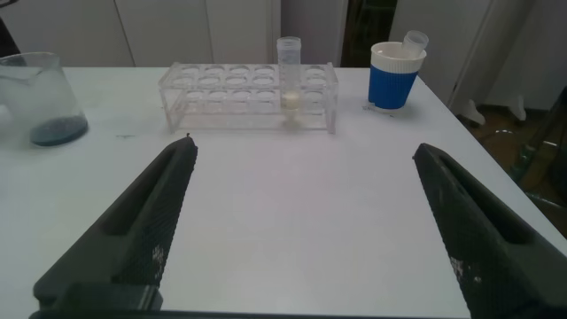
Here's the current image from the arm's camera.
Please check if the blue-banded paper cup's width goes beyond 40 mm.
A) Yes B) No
A)
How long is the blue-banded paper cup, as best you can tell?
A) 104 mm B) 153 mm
A)
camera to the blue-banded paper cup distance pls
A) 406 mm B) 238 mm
A)
